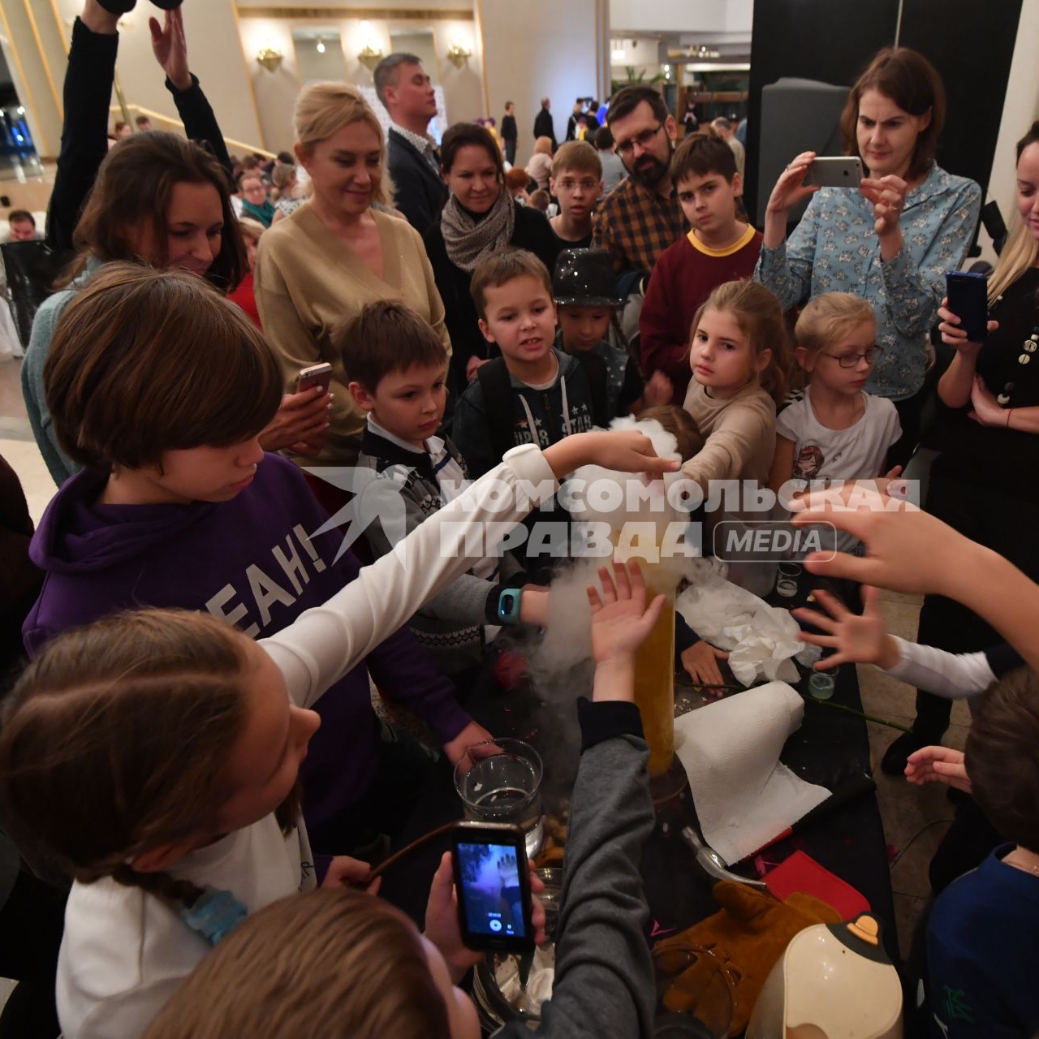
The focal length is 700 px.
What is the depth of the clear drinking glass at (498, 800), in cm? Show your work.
Edge pixels: (528, 744), (528, 855)
True size ≈ 19.6 cm
Size in the image = 855 − 744 = 111 px
Depth = focal length × true size ÷ size in the image = 700 × 19.6 ÷ 111 = 123.6 cm
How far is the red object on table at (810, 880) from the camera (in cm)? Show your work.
Edge pixels: (778, 864), (852, 918)
True size ≈ 15.1 cm
Size in the image = √((852 − 778)² + (918 − 864)²) = 92 px
Depth = focal length × true size ÷ size in the image = 700 × 15.1 ÷ 92 = 114.9 cm
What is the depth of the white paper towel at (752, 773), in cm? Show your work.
Edge pixels: (726, 697), (773, 841)
True size ≈ 27.9 cm
Size in the image = √((773 − 726)² + (841 − 697)²) = 151 px
Depth = focal length × true size ÷ size in the image = 700 × 27.9 ÷ 151 = 129.3 cm
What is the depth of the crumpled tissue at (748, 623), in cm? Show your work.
Edge pixels: (696, 574), (793, 683)
True size ≈ 35.2 cm
Size in the image = √((793 − 696)² + (683 − 574)²) = 146 px
Depth = focal length × true size ÷ size in the image = 700 × 35.2 ÷ 146 = 168.8 cm
